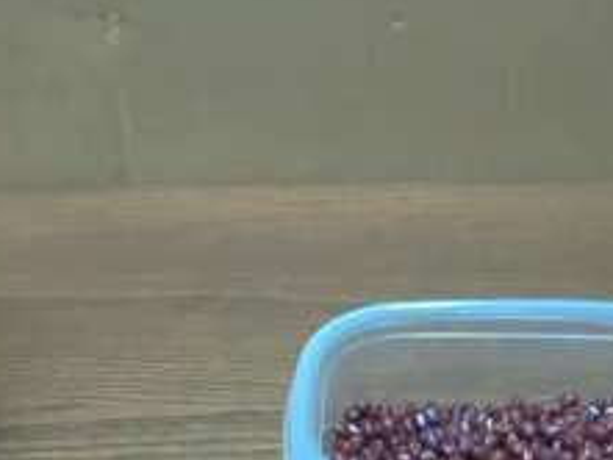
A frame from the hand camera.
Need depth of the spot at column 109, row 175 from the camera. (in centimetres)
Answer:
65.1 centimetres
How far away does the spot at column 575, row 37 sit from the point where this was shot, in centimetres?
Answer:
58.7 centimetres
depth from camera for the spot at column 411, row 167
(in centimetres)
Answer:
63.2 centimetres
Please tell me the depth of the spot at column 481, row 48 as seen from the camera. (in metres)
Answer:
0.594 metres
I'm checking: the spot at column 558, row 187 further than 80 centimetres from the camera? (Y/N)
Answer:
N
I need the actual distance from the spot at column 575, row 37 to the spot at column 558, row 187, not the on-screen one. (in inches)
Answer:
3.9 inches
